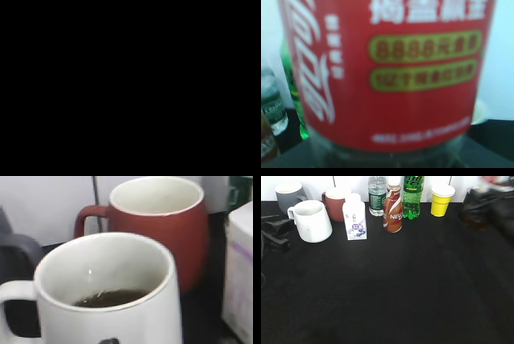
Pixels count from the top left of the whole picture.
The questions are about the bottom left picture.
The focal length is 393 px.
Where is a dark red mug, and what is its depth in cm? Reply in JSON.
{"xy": [160, 219], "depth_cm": 28.4}
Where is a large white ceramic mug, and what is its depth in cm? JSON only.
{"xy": [112, 318], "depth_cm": 19.4}
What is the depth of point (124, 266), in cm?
25.6
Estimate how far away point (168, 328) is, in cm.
21.9
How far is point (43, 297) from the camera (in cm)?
20.6
